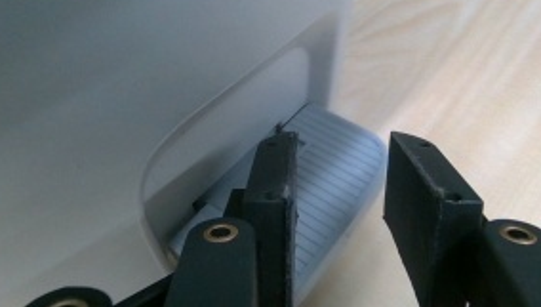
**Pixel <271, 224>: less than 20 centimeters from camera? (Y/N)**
Y

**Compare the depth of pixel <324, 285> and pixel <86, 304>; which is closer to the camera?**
pixel <86, 304>

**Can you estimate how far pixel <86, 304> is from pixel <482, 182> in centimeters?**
14.8 centimeters

